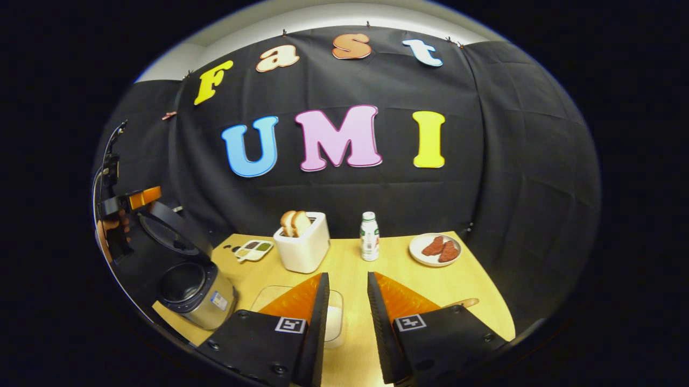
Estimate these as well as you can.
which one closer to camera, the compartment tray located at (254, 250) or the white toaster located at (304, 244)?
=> the white toaster
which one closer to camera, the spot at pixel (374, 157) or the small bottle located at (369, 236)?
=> the small bottle located at (369, 236)
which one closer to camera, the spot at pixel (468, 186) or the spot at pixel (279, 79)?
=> the spot at pixel (279, 79)
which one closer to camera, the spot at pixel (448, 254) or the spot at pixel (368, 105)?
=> the spot at pixel (448, 254)
